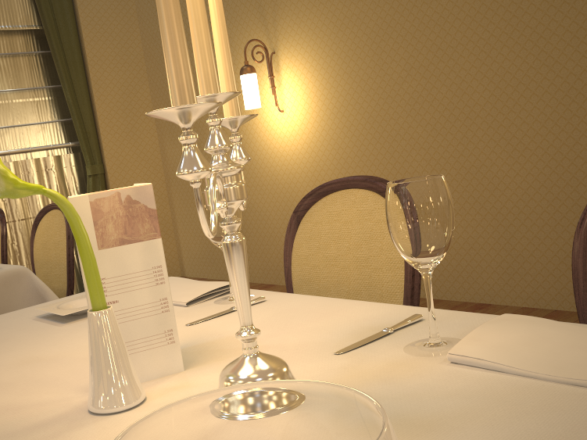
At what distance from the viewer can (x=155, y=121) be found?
6.20 metres

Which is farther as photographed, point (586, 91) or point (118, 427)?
point (586, 91)

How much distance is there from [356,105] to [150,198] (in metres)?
3.58

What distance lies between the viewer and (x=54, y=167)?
18.9 ft

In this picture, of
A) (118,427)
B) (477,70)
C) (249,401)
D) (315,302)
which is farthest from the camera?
(477,70)

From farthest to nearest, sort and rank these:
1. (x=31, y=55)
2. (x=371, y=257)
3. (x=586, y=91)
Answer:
1. (x=31, y=55)
2. (x=586, y=91)
3. (x=371, y=257)

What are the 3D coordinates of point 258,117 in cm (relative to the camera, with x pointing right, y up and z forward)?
(-26, 75, 514)

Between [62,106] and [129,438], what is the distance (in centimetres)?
609

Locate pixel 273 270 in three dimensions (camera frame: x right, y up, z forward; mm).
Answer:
(-152, -386, 5328)

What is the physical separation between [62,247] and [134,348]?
2.14m

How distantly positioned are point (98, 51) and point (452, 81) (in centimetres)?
327

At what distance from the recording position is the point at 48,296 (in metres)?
2.59

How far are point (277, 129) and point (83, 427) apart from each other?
429 centimetres

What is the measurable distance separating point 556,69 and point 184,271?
385cm

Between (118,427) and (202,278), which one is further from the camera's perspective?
(202,278)

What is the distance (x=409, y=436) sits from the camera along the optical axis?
0.68 metres

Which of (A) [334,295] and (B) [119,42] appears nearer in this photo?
(A) [334,295]

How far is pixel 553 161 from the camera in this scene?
11.6 feet

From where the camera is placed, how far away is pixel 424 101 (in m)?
4.03

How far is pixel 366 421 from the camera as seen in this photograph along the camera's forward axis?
0.20 metres

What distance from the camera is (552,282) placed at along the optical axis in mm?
3652

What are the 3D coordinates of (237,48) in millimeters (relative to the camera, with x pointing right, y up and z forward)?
(-420, 1269, 5174)

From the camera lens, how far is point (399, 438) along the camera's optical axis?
679 mm
